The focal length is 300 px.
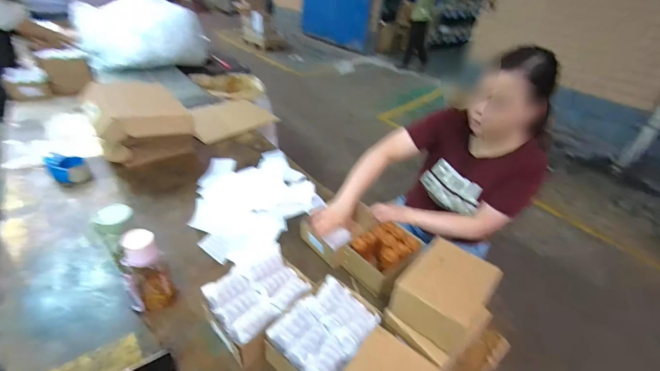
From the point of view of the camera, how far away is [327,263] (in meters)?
0.86

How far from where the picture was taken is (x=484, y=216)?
35.27 inches

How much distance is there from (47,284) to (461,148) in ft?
3.71

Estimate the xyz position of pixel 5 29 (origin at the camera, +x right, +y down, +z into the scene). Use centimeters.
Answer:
(-191.0, -91.7, 179.1)

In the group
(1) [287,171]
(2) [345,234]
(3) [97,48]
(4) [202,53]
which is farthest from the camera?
(4) [202,53]

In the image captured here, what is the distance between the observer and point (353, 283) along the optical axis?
2.708 ft

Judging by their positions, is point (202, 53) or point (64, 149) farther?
point (202, 53)

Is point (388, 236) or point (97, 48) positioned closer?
point (388, 236)

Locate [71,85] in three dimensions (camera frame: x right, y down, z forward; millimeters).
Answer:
(-1374, -531, 1618)

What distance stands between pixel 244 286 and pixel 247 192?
15.34 inches

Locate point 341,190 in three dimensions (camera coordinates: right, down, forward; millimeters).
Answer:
(36, 14, 924)

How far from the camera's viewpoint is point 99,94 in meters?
1.40

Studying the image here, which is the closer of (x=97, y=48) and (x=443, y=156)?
(x=443, y=156)

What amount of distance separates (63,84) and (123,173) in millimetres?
920

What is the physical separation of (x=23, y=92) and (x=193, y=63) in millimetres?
1047

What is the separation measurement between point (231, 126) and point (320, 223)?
2.865 feet

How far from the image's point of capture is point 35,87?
1.49 metres

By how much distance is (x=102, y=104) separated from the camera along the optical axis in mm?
1416

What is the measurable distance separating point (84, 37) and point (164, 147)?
1442mm

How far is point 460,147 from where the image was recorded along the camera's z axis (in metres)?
0.90

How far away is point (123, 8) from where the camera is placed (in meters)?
2.04

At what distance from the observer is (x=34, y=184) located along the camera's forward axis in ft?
3.27

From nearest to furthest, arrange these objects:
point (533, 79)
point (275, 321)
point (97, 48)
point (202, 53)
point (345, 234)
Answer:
1. point (275, 321)
2. point (533, 79)
3. point (345, 234)
4. point (97, 48)
5. point (202, 53)
